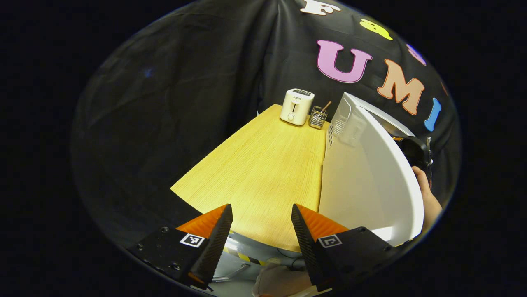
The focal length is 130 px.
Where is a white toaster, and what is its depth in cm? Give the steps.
Location: (297, 106)
Edges: (282, 102), (309, 110)
Apparent size = √((309 - 282)² + (110 - 102)²) = 28 px
Real size ≈ 12.9 cm
Depth = focal length · real size / apparent size = 130 · 12.9 / 28 = 59.9 cm
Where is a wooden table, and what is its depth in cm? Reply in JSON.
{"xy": [263, 165], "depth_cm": 38.3}
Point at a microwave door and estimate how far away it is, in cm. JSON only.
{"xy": [370, 181], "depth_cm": 14.0}
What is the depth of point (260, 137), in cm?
49.2
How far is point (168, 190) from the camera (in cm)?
43.5
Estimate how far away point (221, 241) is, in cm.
8.3
